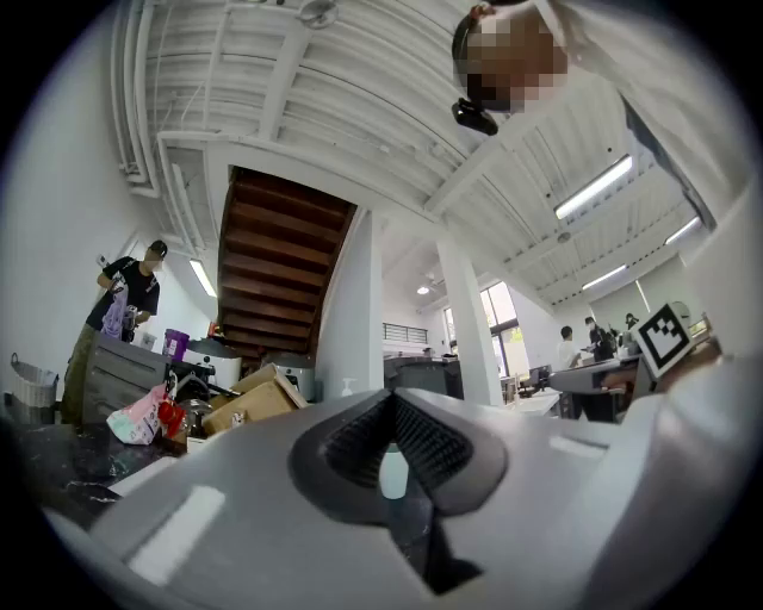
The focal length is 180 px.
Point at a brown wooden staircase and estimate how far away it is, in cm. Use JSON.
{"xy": [284, 231], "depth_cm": 156.9}
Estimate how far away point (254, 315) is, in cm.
191.3
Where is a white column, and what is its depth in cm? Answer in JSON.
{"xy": [472, 331], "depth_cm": 133.3}
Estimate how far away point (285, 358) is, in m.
1.423
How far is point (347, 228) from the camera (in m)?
1.661
